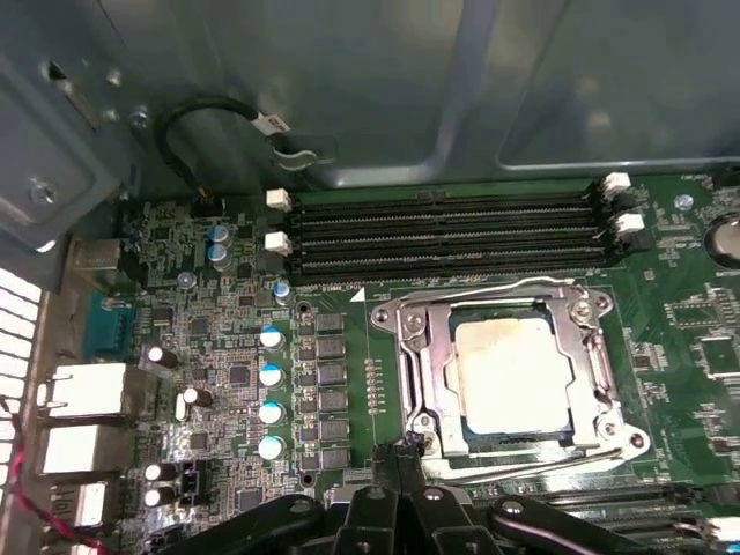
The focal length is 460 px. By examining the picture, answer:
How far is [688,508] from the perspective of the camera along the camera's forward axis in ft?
0.54

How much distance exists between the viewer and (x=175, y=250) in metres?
0.20

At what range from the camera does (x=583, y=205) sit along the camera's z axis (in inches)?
8.28

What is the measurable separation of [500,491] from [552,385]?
45 mm

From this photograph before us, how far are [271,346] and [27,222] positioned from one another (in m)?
0.09

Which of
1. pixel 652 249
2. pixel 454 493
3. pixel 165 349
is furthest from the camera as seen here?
pixel 652 249

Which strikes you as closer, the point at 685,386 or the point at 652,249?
the point at 685,386

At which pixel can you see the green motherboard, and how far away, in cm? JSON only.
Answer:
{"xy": [232, 348], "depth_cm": 18.8}

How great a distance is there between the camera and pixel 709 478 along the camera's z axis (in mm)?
174

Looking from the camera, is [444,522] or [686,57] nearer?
[444,522]

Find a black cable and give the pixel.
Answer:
(215, 103)

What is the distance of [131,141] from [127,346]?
3.19 inches

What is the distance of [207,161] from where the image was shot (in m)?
0.19

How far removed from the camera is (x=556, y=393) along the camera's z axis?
17.6 centimetres

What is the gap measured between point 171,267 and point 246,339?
48mm

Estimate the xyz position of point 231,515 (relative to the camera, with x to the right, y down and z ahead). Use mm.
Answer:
(-50, 85, 167)

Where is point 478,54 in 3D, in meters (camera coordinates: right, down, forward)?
(0.037, -0.077, 0.152)

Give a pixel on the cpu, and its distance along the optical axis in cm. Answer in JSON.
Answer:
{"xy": [515, 370], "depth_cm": 17.9}

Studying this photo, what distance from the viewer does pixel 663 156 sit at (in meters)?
0.21

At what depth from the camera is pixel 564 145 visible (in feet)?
0.66
